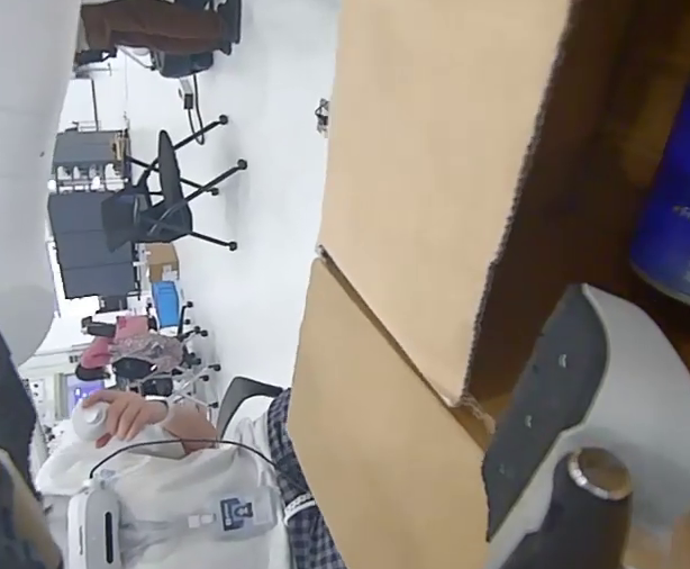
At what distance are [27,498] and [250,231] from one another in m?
2.705

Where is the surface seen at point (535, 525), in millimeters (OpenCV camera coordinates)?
(26, 34, 75)

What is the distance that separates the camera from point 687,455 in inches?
3.21

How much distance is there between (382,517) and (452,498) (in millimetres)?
54

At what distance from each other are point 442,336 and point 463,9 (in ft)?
0.314

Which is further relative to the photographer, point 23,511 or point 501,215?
point 501,215

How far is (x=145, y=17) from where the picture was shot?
224.3cm

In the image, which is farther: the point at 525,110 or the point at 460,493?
the point at 460,493

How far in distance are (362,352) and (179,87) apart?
354.9 cm

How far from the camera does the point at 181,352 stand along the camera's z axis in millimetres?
3711

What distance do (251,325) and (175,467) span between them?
207.6 cm

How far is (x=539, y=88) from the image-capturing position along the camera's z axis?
0.433 feet

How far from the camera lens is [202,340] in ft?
13.029

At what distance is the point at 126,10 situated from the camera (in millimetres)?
2174

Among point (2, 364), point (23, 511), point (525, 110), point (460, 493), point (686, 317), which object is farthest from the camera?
point (686, 317)

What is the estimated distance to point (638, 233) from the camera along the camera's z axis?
20.9 centimetres

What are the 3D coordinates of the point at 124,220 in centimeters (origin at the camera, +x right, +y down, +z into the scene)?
(-129.3, -36.6, 295.1)

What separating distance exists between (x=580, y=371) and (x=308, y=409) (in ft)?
0.680

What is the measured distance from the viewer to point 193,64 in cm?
290.6

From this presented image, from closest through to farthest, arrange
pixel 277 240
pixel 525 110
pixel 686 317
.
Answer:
1. pixel 525 110
2. pixel 686 317
3. pixel 277 240

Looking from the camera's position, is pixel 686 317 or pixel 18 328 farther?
pixel 18 328

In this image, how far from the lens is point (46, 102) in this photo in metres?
0.300

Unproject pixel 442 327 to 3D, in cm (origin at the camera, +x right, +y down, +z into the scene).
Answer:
(2.9, 1.4, 17.6)
